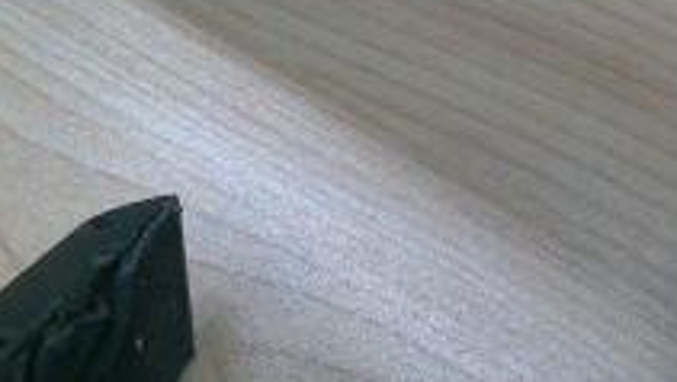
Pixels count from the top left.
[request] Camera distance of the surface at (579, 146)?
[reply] 11.1 centimetres
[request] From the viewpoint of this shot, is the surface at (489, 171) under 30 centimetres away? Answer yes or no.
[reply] Yes
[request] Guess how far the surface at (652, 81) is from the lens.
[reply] 11.5 centimetres
